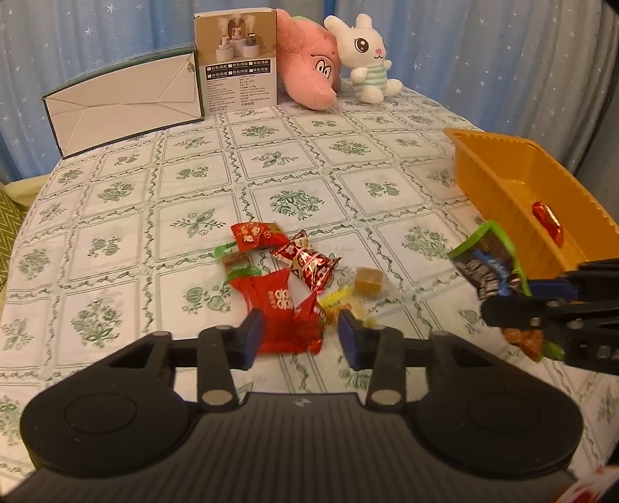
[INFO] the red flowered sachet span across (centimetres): 2
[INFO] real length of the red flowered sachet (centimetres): 4
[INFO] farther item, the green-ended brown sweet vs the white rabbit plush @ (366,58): white rabbit plush
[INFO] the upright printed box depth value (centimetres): 41
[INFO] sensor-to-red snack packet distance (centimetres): 18
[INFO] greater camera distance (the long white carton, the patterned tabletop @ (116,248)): long white carton
